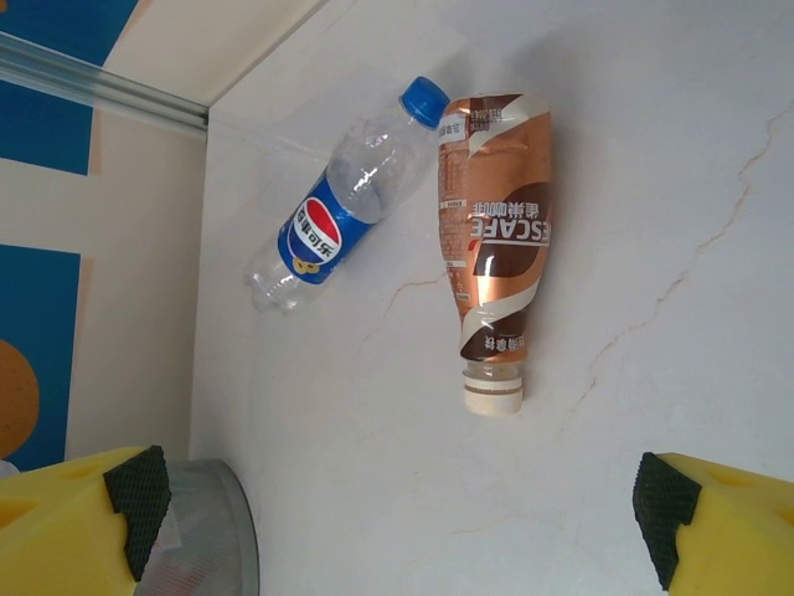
Prompt: If you slide a card upward over the picture from the bottom, which of the white cap at (489, 396) or the brown bottle at (494, 137) disappears sooner?
Response: The white cap

Prompt: Is this statement false or true: the white cap at (489, 396) is larger than the brown bottle at (494, 137) in real life?
Response: False

Prompt: If your backpack had only a little room left, which would be easier to squeeze in: the white cap at (489, 396) or the brown bottle at (494, 137)?
Response: The white cap

